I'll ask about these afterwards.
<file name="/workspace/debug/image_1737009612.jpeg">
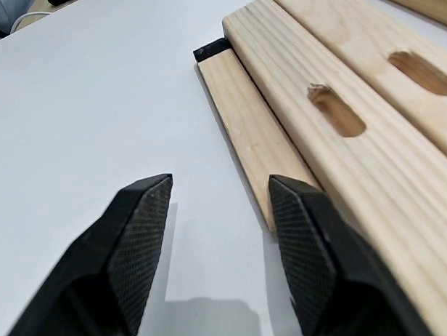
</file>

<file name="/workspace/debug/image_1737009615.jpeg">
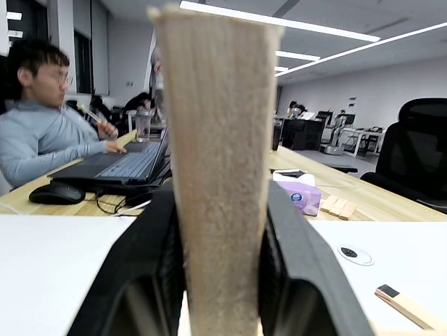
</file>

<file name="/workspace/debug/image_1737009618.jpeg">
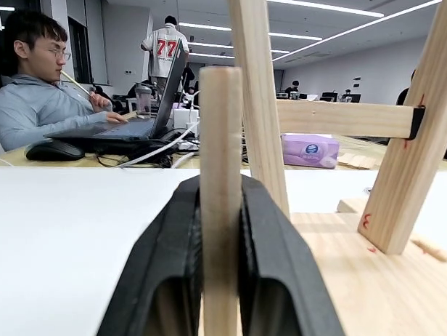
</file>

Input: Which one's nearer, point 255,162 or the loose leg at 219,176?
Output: loose leg at 219,176
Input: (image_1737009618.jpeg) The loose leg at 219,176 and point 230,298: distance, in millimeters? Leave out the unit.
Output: 43
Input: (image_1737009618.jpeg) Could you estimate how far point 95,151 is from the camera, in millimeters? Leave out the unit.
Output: 493
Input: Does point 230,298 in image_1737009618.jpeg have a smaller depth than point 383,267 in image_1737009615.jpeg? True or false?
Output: true
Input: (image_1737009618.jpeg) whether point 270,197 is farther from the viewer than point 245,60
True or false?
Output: false
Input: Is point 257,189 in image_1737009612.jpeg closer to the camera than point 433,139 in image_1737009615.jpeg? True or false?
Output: true
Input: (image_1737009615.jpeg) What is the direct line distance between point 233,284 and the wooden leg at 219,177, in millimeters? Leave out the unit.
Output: 34
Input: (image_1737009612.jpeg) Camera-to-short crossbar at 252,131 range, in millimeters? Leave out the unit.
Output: 127
